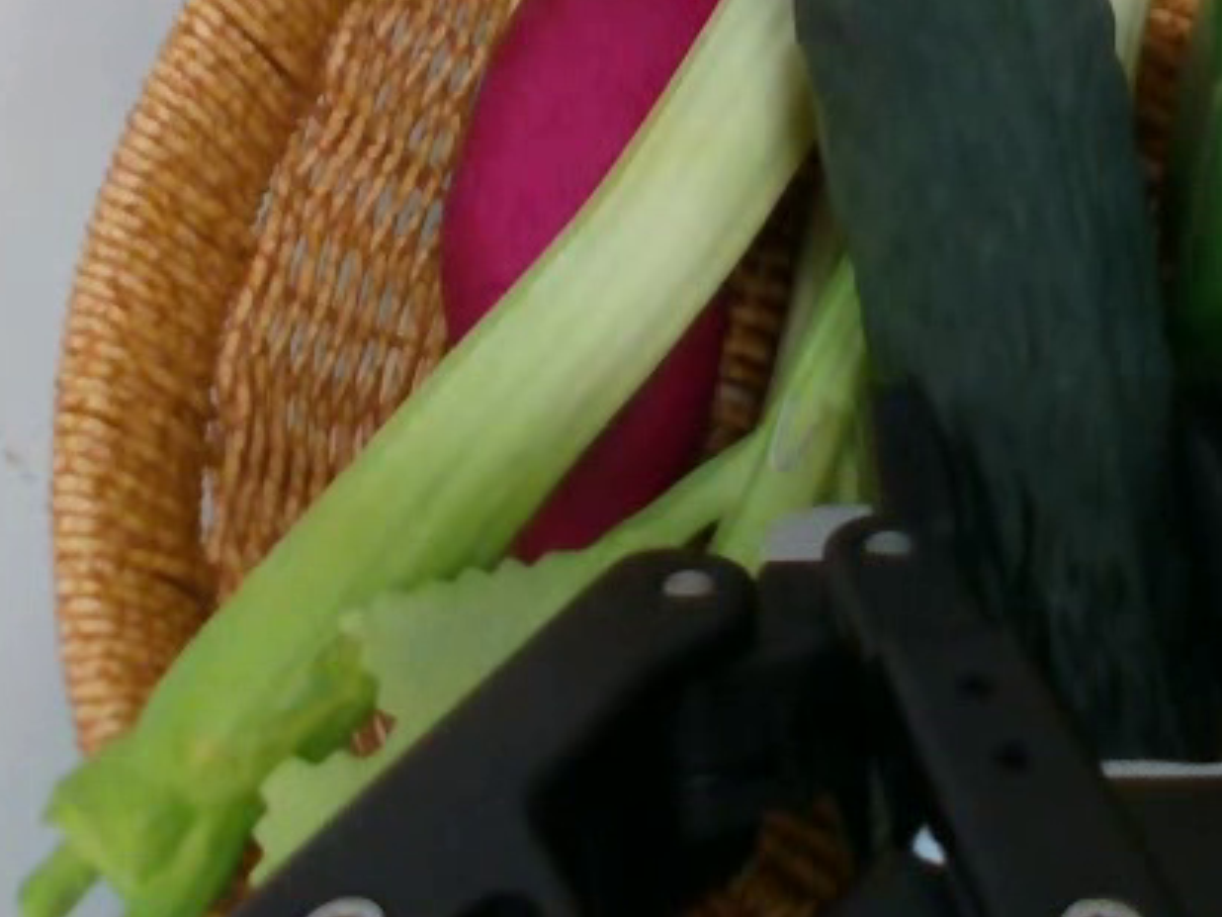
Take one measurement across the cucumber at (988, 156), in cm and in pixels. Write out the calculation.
True size ≈ 3.4 cm
Endpoints: (831, 187), (1131, 129)
Size in pixels = √((1131 - 831)² + (187 - 129)²) = 306 px
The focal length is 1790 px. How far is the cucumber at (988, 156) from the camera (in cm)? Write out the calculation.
Depth = focal length · true size / size in pixels = 1790 · 3.4 / 306 = 19.9 cm
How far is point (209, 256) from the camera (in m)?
0.258
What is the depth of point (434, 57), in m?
0.292
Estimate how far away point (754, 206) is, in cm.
23.2
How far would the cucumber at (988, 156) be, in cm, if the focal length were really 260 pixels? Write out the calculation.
Depth = focal length · true size / size in pixels = 260 · 3.4 / 306 = 2.9 cm
